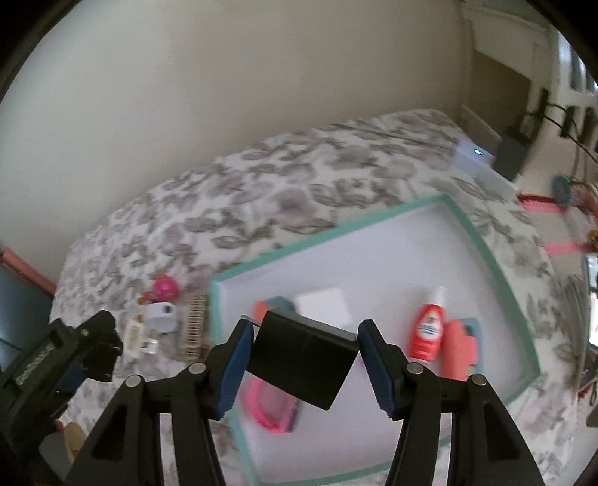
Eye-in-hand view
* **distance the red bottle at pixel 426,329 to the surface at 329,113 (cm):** 44
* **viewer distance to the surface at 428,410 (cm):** 5
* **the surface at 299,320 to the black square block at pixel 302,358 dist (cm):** 2
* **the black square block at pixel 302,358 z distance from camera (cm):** 10
